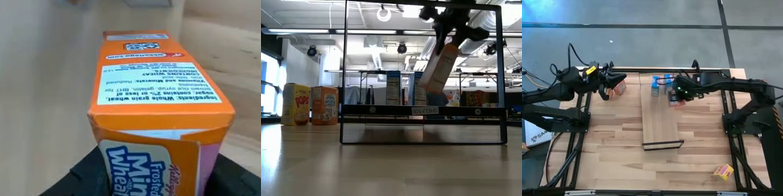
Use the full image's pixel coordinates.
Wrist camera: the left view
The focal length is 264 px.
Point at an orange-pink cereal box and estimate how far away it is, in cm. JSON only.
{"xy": [159, 112], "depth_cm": 6.4}
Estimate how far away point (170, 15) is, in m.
0.240
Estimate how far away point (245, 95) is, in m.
0.273
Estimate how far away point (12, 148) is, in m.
0.299
